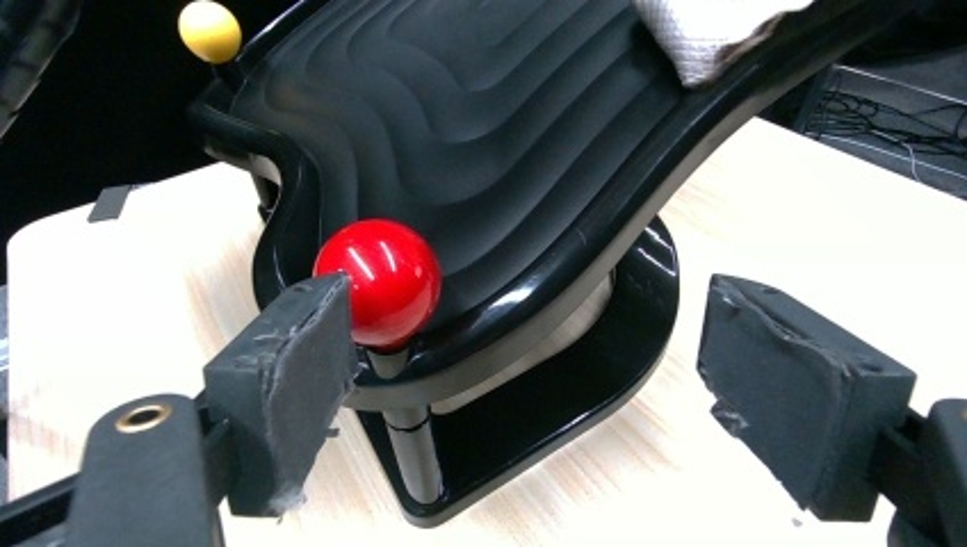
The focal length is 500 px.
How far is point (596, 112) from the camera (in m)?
0.17
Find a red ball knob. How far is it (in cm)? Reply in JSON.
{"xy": [377, 251], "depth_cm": 11.4}
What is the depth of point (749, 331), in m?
0.08
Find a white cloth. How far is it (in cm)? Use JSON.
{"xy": [705, 30], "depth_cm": 15.2}
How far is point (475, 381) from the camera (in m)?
0.15
